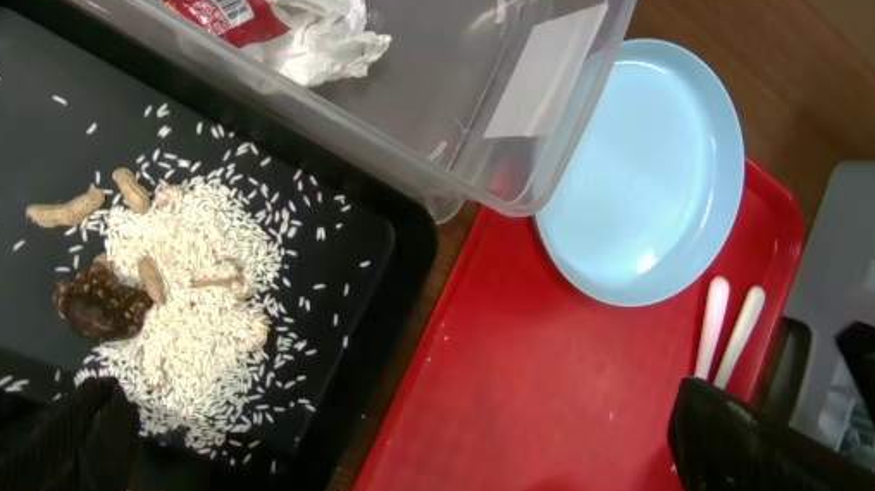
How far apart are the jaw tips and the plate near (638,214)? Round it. 37 cm
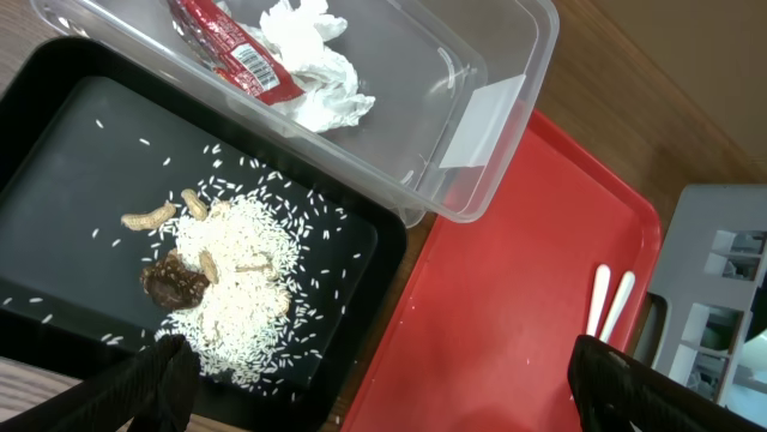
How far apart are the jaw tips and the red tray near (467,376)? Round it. 33 cm
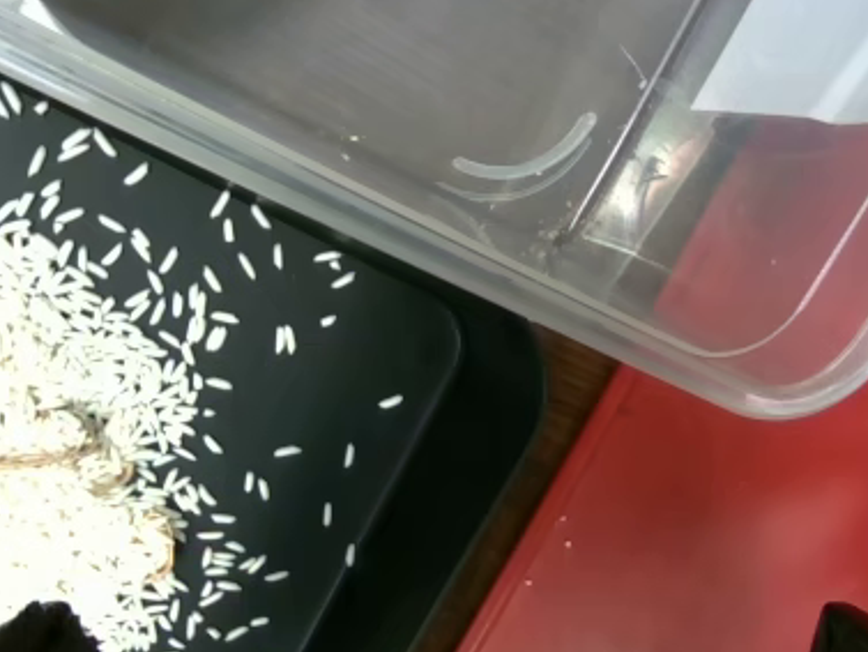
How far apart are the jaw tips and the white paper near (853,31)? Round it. 13 cm
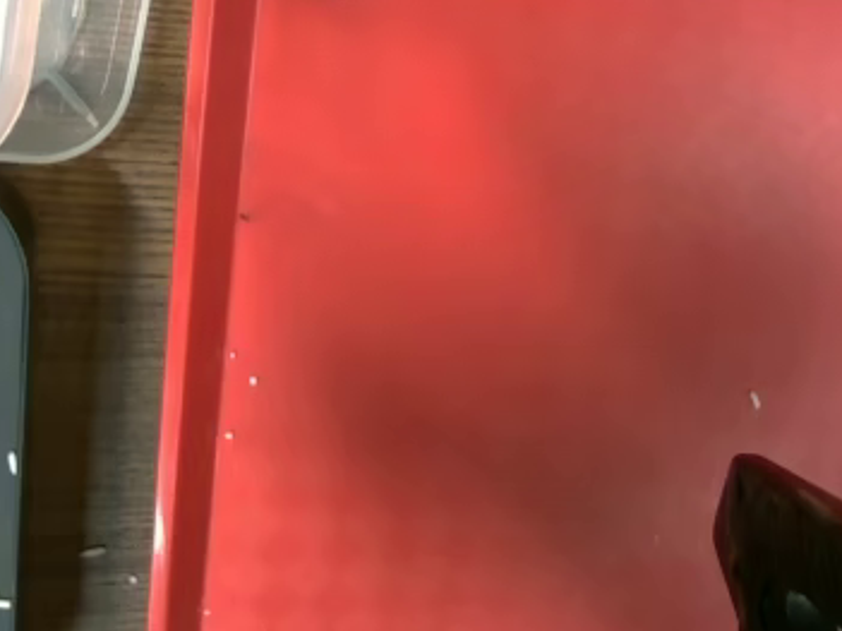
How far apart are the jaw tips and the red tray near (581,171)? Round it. 14 cm
